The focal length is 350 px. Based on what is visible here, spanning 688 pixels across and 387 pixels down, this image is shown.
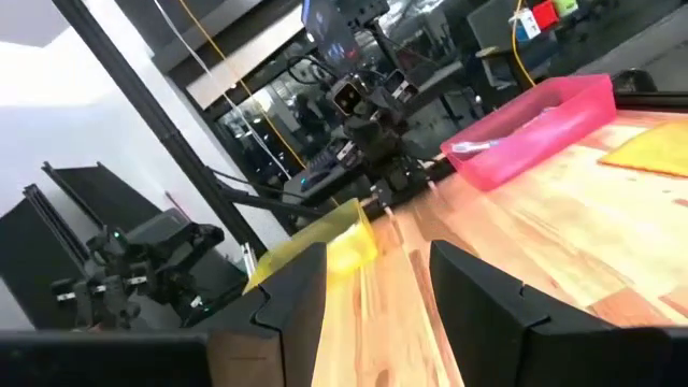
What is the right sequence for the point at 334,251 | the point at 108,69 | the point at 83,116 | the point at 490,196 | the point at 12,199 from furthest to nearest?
the point at 83,116 > the point at 12,199 > the point at 108,69 > the point at 334,251 > the point at 490,196

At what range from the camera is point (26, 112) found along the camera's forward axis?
2.734 m

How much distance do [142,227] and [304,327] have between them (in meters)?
1.929

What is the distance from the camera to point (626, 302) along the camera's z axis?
0.896ft

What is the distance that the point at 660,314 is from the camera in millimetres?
251

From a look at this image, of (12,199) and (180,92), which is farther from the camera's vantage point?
(180,92)

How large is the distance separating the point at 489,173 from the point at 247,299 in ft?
1.826

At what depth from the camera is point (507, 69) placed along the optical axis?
318.7cm

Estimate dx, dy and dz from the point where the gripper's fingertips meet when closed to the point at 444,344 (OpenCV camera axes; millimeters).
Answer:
(83, 131, 234)

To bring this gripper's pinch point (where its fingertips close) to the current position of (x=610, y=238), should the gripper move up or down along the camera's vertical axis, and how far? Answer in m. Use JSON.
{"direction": "down", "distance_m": 0.025}

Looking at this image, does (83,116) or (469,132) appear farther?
(83,116)

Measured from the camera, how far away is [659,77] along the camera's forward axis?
254.1 cm

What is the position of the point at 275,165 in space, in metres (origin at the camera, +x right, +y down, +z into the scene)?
(-0.846, -0.323, 3.953)

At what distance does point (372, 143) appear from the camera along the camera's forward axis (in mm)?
589

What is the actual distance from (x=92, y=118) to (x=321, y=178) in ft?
9.968

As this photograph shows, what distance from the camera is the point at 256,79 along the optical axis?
12.258 feet

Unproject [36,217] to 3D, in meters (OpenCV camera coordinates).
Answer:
(-2.045, 0.158, 2.239)

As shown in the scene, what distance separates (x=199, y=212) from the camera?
3740mm

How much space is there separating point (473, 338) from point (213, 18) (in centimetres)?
412.1

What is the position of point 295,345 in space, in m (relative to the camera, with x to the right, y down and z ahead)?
(-0.011, 0.030, 0.068)

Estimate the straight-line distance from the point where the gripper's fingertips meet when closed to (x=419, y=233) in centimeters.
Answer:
48.8

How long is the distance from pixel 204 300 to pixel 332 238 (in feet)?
1.295

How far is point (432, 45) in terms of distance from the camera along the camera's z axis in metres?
3.653

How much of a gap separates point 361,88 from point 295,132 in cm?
336.3

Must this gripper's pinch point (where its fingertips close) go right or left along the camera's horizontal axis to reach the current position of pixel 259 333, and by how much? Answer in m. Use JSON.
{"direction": "left", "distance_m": 0.025}

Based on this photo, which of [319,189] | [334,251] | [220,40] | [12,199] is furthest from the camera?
[220,40]

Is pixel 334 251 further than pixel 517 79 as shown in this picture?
No
